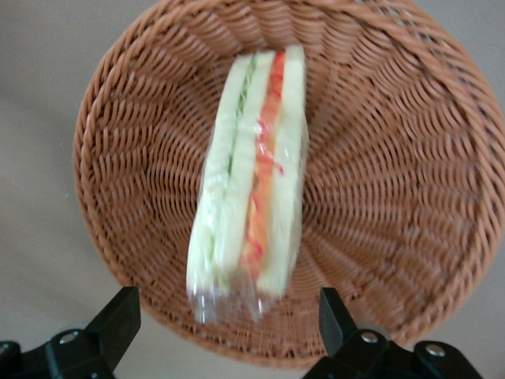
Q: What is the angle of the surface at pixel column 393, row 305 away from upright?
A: 27 deg
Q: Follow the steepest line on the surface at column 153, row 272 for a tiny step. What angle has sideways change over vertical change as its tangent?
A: 31 deg
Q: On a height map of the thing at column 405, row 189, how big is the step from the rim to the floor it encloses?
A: 4 cm
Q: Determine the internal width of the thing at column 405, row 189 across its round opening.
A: 28 cm
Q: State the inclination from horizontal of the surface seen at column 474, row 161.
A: 65 deg
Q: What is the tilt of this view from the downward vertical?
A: 24 deg
